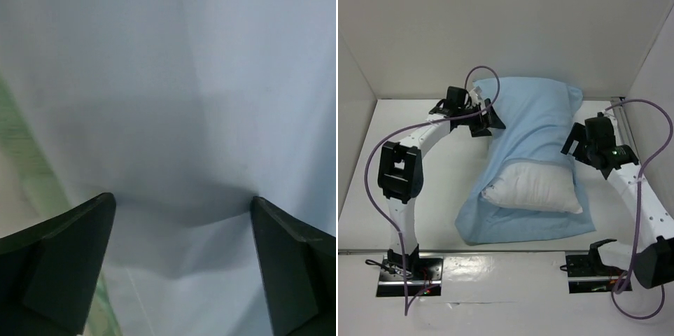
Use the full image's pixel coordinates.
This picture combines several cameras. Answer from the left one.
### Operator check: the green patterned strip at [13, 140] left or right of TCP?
The green patterned strip at [13, 140]? left.

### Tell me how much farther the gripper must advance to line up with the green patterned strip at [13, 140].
0.006 m ahead.

